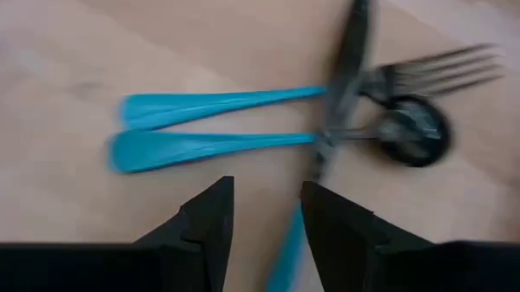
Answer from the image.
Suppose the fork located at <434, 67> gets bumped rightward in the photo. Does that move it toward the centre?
no

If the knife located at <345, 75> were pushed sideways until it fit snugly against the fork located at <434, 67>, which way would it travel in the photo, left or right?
right

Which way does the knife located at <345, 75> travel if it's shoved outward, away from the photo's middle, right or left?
right

